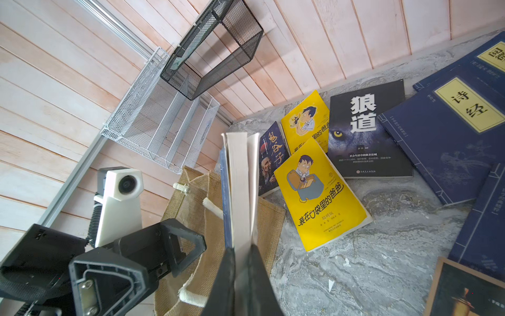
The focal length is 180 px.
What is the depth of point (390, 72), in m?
0.44
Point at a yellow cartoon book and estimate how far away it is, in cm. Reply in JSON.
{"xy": [328, 212], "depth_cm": 37.9}
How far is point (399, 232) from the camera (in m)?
0.30
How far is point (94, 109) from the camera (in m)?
0.61
